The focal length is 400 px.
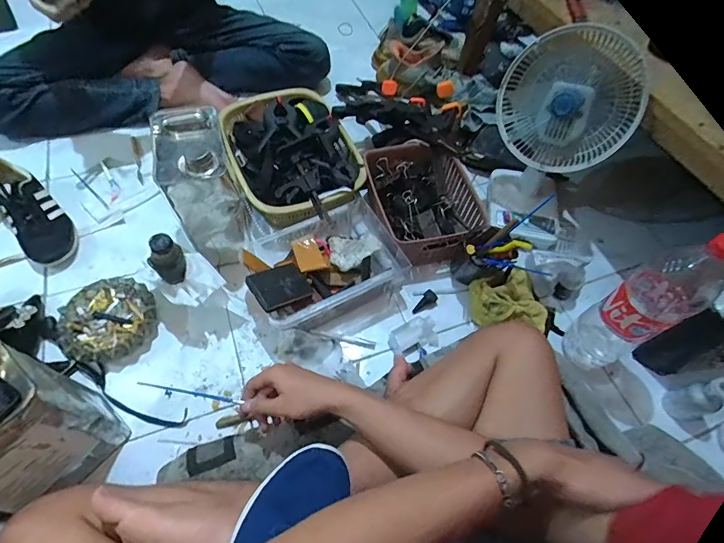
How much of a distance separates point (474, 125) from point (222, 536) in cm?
91.3

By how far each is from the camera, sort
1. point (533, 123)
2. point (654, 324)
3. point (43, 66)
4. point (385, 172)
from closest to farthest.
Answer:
point (654, 324) → point (533, 123) → point (385, 172) → point (43, 66)

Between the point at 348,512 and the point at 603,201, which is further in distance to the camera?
the point at 603,201

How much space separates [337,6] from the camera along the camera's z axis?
1.304m

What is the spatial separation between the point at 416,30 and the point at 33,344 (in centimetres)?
106.0

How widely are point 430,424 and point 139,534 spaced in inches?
13.06

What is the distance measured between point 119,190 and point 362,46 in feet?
2.462

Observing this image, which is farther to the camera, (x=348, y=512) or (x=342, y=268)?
(x=342, y=268)

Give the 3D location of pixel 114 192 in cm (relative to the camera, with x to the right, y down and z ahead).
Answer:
(-51.6, -16.5, 84.4)

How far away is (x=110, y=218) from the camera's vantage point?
0.809 m

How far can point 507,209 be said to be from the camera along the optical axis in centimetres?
83.1

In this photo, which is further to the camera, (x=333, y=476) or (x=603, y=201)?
(x=603, y=201)

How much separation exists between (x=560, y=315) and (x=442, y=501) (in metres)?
0.570

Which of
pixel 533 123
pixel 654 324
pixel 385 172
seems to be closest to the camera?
pixel 654 324

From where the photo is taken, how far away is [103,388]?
2.125ft

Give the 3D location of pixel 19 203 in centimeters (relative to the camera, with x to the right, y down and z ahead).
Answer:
(-62.7, -12.5, 74.0)

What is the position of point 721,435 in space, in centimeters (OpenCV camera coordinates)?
(57.6, 26.2, 64.7)

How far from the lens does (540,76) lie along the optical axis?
67.6cm

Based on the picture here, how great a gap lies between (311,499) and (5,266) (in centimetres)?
72.1

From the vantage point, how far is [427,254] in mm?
769

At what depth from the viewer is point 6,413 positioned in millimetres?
413

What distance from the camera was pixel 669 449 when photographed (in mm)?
627

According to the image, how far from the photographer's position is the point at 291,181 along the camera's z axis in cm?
75.9
